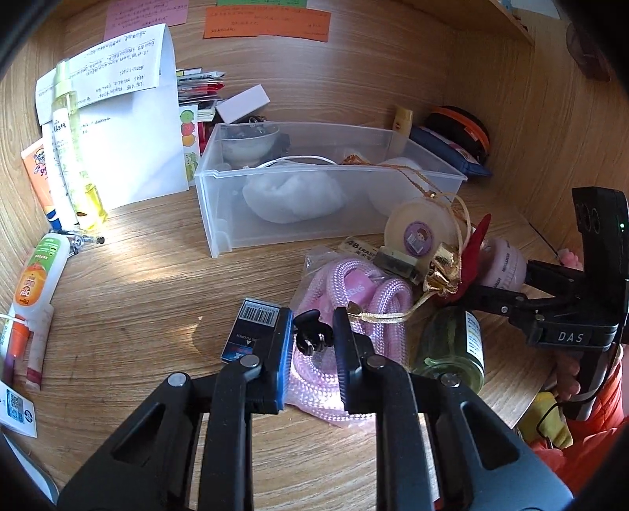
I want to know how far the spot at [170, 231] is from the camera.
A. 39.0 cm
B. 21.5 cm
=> B
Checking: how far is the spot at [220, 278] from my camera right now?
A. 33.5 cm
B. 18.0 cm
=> B
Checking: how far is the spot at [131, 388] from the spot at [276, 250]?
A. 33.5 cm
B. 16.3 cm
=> B
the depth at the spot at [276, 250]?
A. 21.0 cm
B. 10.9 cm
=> A
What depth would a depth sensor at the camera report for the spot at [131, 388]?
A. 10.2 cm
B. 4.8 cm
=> A
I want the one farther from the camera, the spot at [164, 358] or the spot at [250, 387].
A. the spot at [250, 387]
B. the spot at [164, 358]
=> B
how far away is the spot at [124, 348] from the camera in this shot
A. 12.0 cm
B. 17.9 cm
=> A
